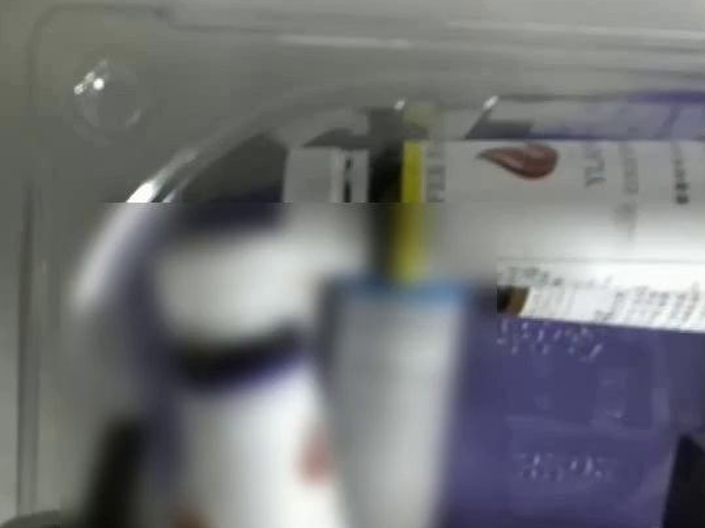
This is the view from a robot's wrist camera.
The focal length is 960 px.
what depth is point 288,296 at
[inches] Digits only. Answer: 6.2
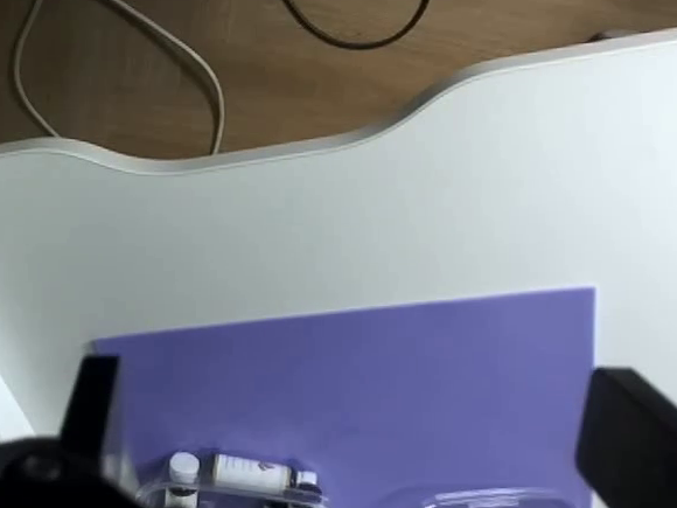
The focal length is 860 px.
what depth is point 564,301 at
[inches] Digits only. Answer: 22.4
